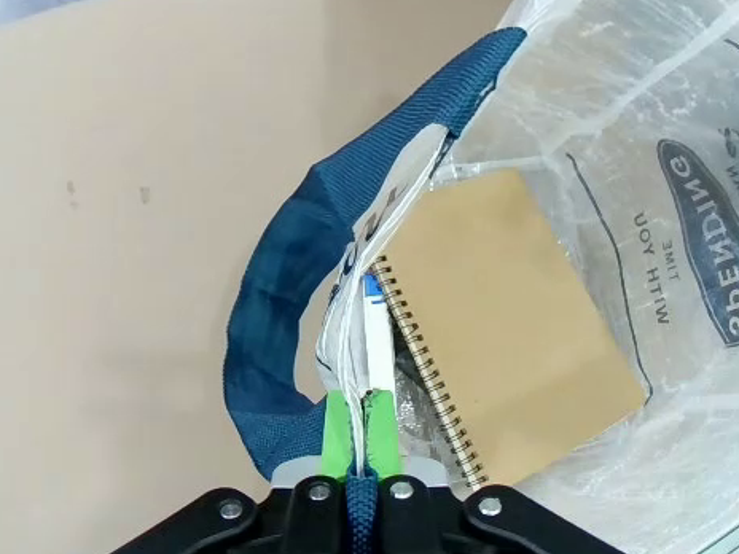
How far from the camera would you say the spot at <5, 258> is? No need to be exact. 34 cm
Looking at this photo, what's the depth of the spot at <316, 3>? No need to be exact. 42 cm
The spot at <293, 102>: less than 18 cm from camera? no
How far from the camera would you say the spot at <160, 10> is? No need to be exact. 39 cm
Along the viewing direction, how far away is the spot at <155, 475>? No need to be exact. 34 cm
How far is the spot at <128, 271> from where the picture was taken? No need to be exact. 36 cm
Estimate the camera's range to the spot at <182, 487>. No need to be exact. 34 cm
